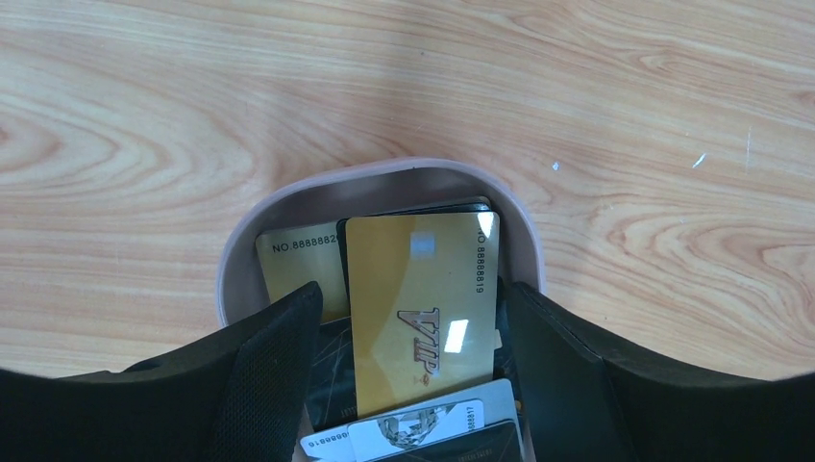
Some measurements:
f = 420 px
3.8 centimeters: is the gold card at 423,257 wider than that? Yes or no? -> Yes
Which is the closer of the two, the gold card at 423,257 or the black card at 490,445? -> The gold card is nearer.
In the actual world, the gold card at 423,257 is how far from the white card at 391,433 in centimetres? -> That's roughly 7 centimeters.
